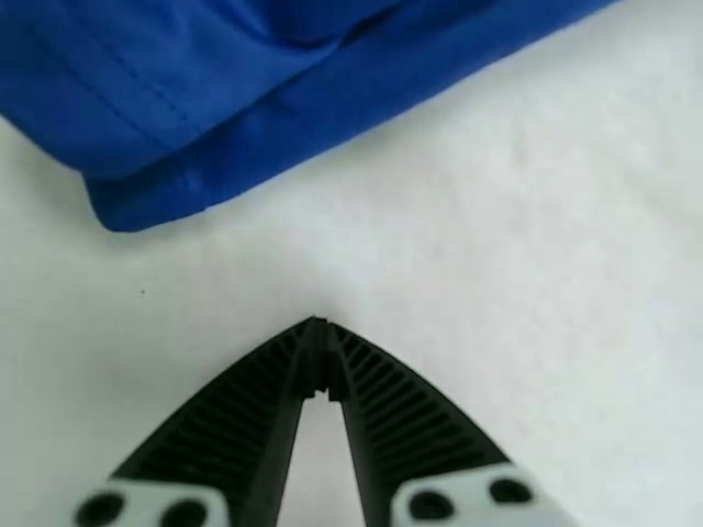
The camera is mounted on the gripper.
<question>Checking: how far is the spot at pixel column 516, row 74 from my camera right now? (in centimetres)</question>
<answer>10.8 cm.</answer>
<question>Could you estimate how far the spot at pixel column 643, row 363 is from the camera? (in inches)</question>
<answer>4.9 in.</answer>
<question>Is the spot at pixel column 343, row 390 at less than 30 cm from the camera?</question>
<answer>Yep.</answer>
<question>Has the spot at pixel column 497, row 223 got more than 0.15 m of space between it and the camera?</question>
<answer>Nope.</answer>
